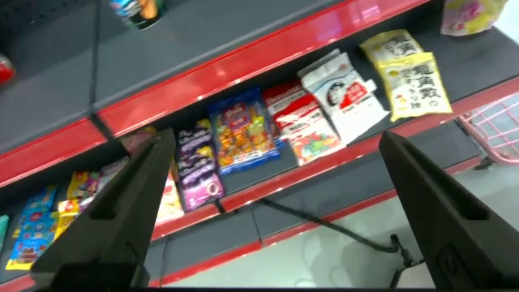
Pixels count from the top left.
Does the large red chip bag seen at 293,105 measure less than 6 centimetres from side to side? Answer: No.
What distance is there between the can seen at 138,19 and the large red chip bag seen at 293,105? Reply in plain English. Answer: Roughly 43.0 centimetres.
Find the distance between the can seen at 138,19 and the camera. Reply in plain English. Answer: Depth: 39.1 centimetres.
